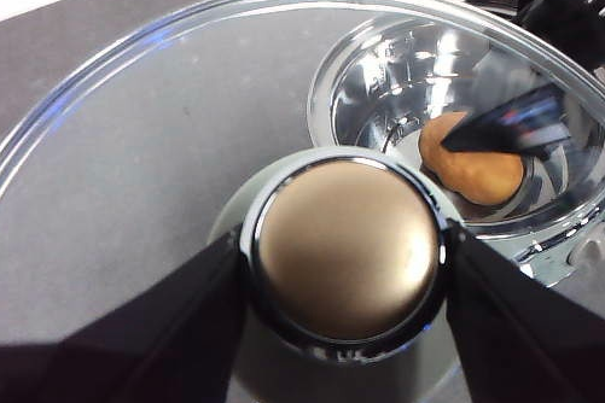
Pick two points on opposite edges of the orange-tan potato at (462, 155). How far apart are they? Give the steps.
Physical size ≈ 9.2 cm
Edges: (424, 125), (511, 194)
Size in pixels = √((511 − 424)² + (194 − 125)²) = 111 px
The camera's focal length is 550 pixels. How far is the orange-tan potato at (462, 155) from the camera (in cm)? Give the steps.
Depth = focal length × physical size ÷ size in pixels = 550 × 9.2 ÷ 111 = 45.6 cm
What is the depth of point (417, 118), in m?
0.498
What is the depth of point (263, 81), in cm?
62.8
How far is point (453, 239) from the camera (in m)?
0.117
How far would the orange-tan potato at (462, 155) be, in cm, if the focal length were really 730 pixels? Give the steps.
Depth = focal length × physical size ÷ size in pixels = 730 × 9.2 ÷ 111 = 60.5 cm
